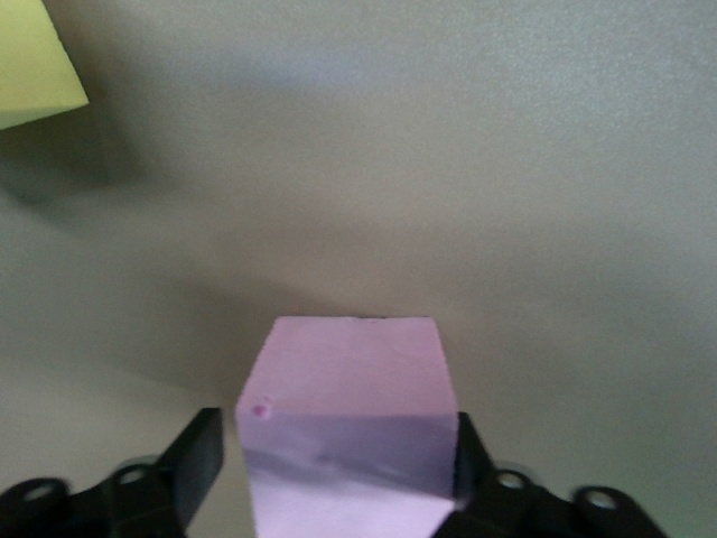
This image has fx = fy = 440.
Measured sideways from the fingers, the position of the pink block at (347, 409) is 7 mm right.
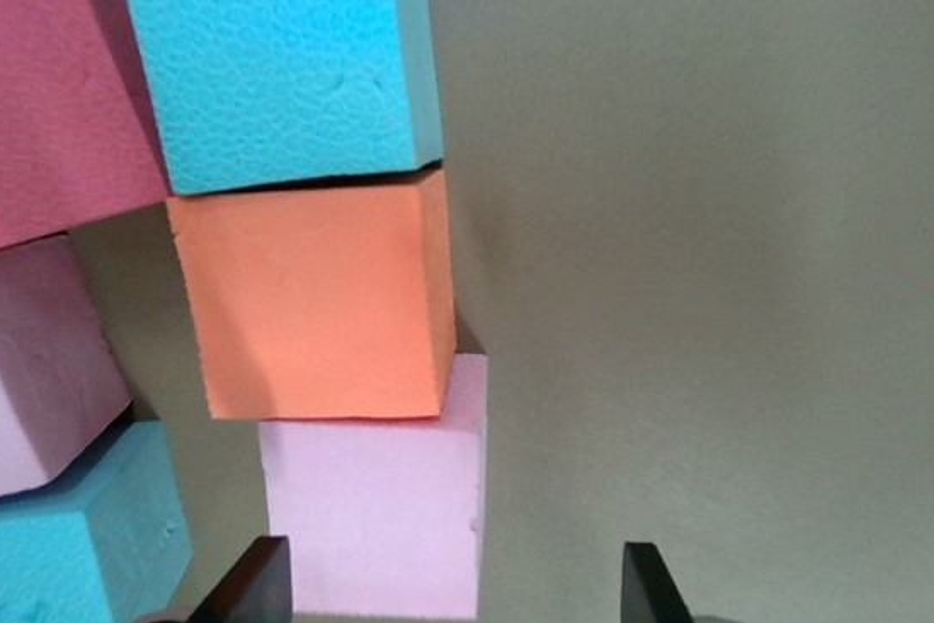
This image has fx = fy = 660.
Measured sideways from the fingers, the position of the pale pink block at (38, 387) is 121 mm left.
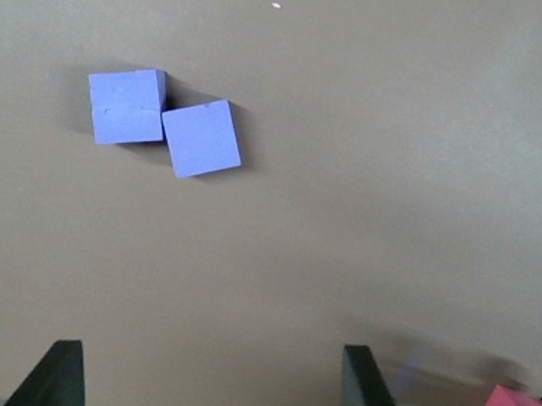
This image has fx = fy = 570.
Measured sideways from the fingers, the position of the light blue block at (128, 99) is 93 mm left.
